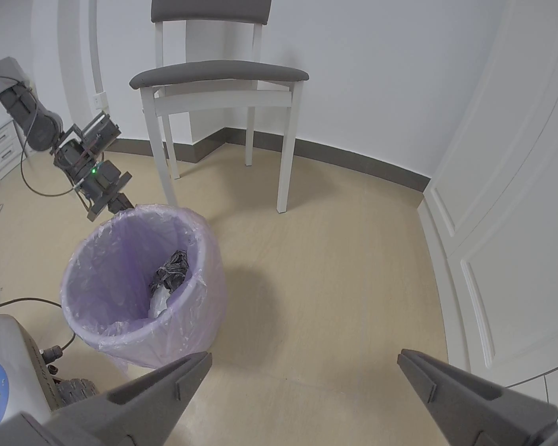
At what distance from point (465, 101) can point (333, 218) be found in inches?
32.69

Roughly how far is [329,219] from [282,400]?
56.9cm

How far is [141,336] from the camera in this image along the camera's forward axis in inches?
6.95

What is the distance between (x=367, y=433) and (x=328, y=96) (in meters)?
1.167

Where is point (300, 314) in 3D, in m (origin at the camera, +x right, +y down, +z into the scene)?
(0.047, 0.213, 0.444)

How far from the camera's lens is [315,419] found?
27.5 centimetres

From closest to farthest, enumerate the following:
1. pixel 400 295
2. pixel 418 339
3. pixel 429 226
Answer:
pixel 418 339 < pixel 400 295 < pixel 429 226

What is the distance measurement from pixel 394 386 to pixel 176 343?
1.455 ft

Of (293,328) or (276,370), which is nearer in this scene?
(276,370)

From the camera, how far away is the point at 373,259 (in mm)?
583

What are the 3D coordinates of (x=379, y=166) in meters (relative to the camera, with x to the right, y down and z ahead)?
(0.510, -0.305, 0.973)

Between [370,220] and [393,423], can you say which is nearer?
[393,423]

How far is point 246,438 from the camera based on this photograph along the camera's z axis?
0.246 meters

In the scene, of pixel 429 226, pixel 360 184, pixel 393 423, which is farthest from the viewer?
pixel 360 184

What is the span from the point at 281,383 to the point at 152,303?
0.991ft

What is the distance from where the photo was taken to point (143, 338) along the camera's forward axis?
17.6 centimetres

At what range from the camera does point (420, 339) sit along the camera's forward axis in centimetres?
39.1

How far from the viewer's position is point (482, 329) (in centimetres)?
26.6

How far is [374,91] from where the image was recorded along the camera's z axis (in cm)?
77.2

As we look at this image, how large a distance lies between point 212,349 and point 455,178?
87.3 cm

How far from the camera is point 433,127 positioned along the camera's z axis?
0.757m

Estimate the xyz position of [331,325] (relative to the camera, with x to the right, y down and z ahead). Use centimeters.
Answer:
(11.9, 23.8, 42.5)

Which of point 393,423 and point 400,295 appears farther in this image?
point 400,295
